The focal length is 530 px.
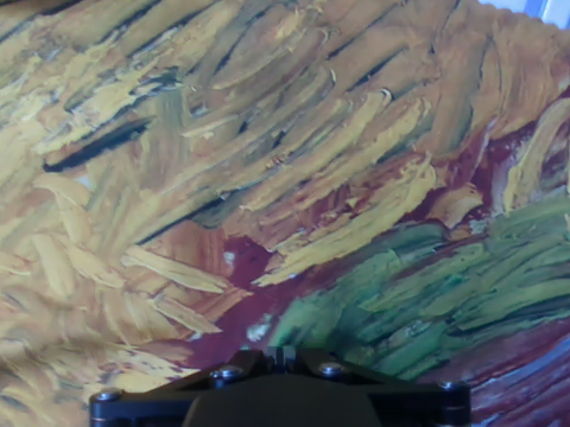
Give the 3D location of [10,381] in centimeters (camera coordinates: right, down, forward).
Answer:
(-14.4, 8.8, 28.4)

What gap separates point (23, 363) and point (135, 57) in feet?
0.558

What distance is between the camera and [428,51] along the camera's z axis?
26.5 centimetres

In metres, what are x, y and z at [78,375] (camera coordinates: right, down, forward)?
(-0.107, 0.084, 0.281)

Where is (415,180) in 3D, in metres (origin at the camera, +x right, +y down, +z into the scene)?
(0.065, -0.016, 0.266)

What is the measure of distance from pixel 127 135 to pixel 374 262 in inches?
5.62

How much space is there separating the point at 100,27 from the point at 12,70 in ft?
0.172

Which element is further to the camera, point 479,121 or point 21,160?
point 21,160

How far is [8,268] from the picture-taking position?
0.935ft

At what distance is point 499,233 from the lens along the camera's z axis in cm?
26.1

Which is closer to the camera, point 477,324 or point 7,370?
point 477,324

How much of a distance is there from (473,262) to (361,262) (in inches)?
2.13

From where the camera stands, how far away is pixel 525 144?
26.1cm

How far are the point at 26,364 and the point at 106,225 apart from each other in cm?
8.4

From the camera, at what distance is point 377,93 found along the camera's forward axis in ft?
0.879

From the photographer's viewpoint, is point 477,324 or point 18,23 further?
point 18,23

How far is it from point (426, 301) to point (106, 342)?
0.164 m

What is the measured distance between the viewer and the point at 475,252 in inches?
10.32

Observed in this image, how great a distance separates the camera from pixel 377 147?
26.8 cm

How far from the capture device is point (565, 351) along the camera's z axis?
257 mm

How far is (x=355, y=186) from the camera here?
0.878ft
